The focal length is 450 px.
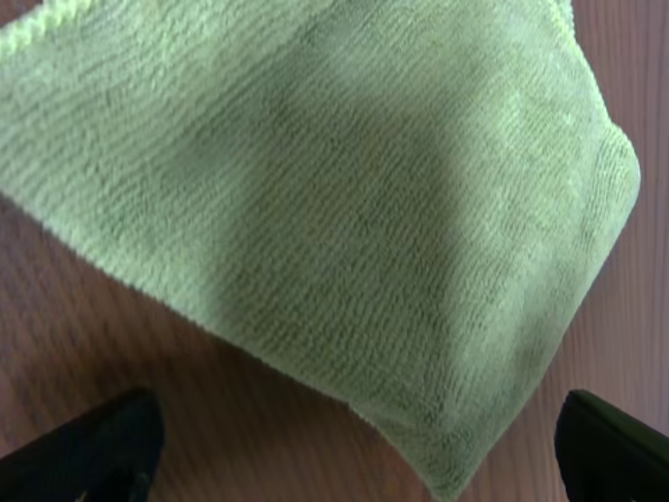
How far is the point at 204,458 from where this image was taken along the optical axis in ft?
0.411

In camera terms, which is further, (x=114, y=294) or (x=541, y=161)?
(x=541, y=161)

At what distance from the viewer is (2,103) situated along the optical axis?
0.075 meters

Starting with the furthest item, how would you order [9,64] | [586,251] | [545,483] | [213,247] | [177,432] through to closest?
1. [545,483]
2. [586,251]
3. [177,432]
4. [213,247]
5. [9,64]

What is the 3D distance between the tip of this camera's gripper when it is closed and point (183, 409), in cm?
5.0

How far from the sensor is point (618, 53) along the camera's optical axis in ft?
0.631

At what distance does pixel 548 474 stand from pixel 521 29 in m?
0.207

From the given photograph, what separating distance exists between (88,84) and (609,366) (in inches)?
10.34

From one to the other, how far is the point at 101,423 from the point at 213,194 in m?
0.046

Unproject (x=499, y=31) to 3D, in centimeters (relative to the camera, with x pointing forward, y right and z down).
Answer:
(12.8, 4.8, -6.3)

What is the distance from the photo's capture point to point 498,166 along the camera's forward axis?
12.9 cm

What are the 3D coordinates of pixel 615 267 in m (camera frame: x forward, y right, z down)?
(0.222, 0.142, 0.008)

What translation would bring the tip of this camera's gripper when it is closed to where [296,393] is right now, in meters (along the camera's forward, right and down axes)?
(0.042, -0.015, 0.009)

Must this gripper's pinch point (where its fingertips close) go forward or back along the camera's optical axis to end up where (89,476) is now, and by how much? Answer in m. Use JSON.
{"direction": "back", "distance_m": 0.021}

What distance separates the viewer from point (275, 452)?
13.7 cm

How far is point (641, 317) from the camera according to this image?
9.69 inches

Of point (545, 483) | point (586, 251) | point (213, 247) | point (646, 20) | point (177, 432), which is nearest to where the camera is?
point (213, 247)

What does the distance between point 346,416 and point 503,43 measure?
0.124 m

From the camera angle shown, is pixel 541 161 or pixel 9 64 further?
pixel 541 161

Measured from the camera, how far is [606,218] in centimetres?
15.5

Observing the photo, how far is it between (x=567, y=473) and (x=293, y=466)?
0.083m

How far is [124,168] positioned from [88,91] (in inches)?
0.55

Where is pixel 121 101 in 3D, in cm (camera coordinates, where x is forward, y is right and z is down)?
(8.3, -3.8, -2.7)

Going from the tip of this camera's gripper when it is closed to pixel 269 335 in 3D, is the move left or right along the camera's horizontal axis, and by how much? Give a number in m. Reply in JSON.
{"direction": "left", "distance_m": 0.017}

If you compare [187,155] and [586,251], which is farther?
[586,251]

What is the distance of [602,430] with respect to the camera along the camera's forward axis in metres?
0.076

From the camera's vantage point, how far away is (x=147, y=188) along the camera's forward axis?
0.288 feet
